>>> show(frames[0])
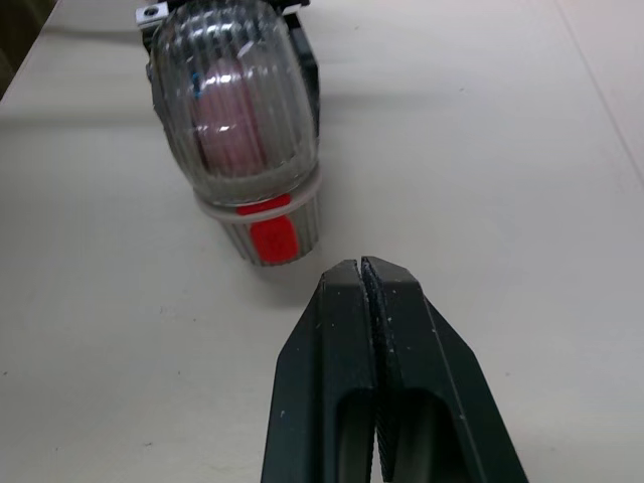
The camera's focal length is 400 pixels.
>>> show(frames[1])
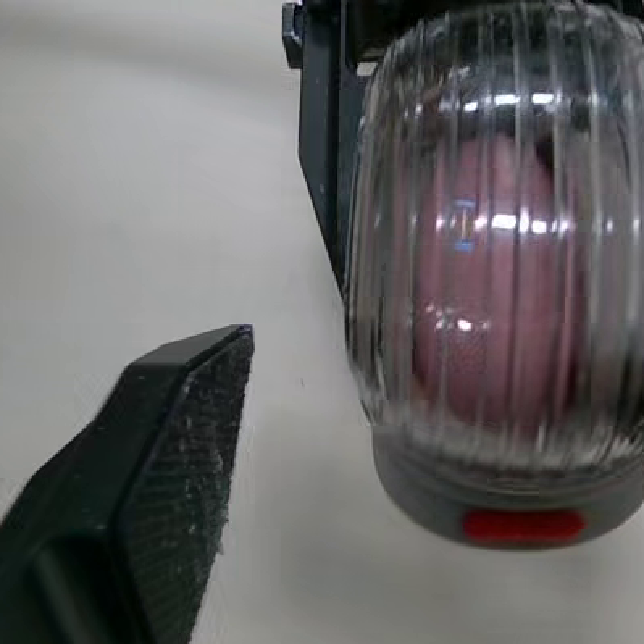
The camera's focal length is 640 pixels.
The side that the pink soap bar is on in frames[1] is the right.
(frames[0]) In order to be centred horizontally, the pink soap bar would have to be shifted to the right.
